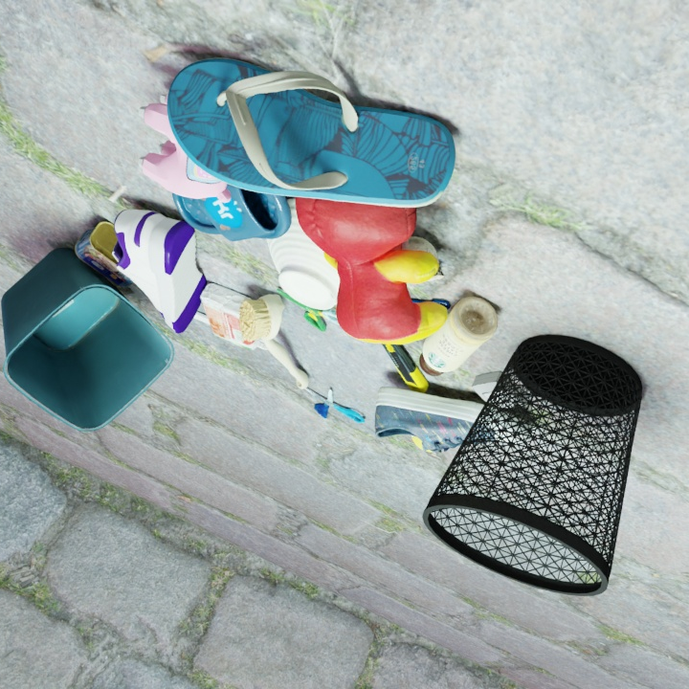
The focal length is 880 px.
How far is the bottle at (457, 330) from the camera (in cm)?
108.8
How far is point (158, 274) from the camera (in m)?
1.194
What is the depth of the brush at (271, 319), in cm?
133.3
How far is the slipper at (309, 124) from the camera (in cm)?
81.6
